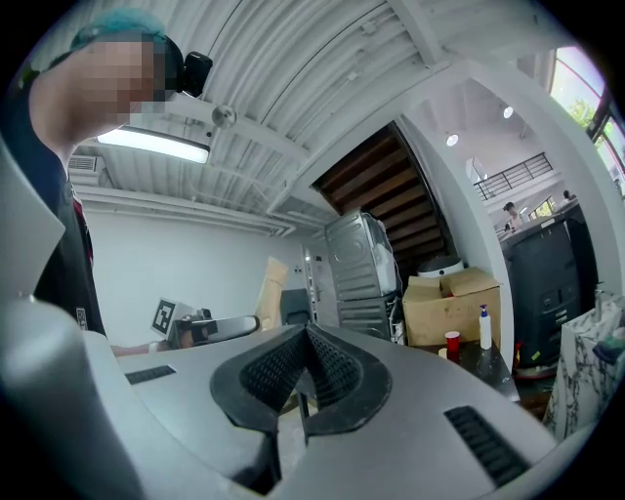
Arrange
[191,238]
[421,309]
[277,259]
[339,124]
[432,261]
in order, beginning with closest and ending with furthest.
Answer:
1. [421,309]
2. [339,124]
3. [432,261]
4. [191,238]
5. [277,259]

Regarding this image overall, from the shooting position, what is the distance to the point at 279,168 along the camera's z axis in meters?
1.79

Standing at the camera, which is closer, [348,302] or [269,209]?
[348,302]

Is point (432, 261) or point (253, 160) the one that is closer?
point (432, 261)

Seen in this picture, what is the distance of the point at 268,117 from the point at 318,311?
320.3 centimetres

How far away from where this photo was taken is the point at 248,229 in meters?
2.50

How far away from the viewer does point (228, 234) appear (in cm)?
231.5

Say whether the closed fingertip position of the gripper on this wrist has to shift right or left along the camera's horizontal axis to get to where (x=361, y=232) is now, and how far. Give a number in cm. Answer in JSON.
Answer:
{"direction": "right", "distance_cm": 45.2}

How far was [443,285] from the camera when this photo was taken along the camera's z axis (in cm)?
93.5

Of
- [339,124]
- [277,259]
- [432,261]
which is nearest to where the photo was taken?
[339,124]

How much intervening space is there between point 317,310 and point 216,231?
2434 millimetres

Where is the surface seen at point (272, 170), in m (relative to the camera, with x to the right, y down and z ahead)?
(-0.534, -1.063, 1.800)

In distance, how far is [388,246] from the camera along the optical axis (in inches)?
56.79

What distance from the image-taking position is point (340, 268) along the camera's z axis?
1436 mm

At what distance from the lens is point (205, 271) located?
1914 mm

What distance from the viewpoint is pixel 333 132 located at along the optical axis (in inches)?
49.72

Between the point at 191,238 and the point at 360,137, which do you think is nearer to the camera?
the point at 360,137

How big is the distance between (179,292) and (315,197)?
2389 mm

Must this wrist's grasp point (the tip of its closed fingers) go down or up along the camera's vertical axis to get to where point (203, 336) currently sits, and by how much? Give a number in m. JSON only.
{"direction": "down", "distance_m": 0.075}

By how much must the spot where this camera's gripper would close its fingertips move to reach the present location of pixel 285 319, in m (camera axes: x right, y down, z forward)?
(-0.435, 1.086, 2.141)

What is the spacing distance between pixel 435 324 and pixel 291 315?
2.14m

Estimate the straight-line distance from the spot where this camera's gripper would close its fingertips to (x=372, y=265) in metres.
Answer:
1.21

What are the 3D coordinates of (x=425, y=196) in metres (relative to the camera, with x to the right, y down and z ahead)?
(1.541, -0.729, 1.675)

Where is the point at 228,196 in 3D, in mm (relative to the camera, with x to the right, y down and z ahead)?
(-1345, -842, 2081)

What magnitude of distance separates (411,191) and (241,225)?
2.68m

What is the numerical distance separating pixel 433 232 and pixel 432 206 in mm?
514

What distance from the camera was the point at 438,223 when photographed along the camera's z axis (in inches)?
68.66
